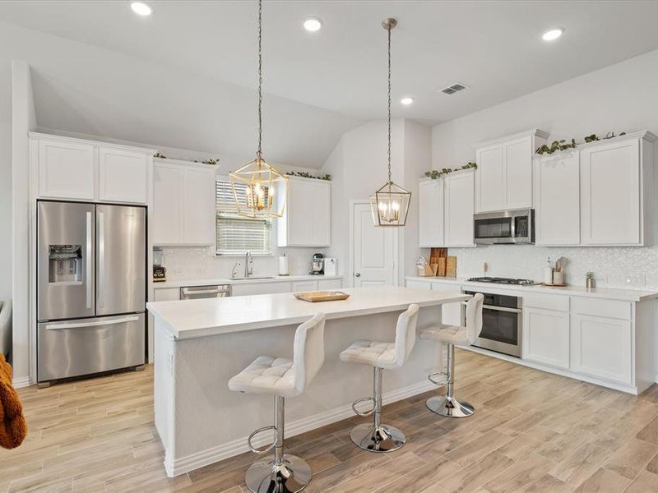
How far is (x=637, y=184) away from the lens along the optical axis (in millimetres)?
3639

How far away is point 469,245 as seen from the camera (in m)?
5.28

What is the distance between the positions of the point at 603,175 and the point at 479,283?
1777 millimetres

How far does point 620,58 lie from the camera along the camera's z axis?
13.1ft

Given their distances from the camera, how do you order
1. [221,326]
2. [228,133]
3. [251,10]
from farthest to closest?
[228,133]
[251,10]
[221,326]

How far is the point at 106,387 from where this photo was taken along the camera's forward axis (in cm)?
373

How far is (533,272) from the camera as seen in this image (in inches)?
191

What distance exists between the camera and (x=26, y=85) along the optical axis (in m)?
3.81

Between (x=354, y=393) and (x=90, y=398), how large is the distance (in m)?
2.50

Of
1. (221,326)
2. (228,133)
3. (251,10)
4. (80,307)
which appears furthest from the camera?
(228,133)

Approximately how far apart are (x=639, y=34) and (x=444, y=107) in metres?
2.22

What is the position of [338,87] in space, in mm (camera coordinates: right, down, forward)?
(121, -2042, 4743)

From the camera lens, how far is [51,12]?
332 centimetres

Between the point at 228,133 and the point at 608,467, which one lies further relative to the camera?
the point at 228,133

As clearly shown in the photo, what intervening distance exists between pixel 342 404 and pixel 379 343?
0.63 m

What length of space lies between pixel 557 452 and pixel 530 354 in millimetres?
1906

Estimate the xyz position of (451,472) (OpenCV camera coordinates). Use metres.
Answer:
(0.77, 1.43, 2.32)

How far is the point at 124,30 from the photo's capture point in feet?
11.6

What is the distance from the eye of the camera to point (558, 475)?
2291 mm

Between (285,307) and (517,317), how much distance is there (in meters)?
3.08

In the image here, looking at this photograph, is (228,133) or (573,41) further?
(228,133)

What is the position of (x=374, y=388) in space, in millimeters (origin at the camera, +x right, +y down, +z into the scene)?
(335, 1041, 2709)

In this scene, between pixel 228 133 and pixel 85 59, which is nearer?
pixel 85 59
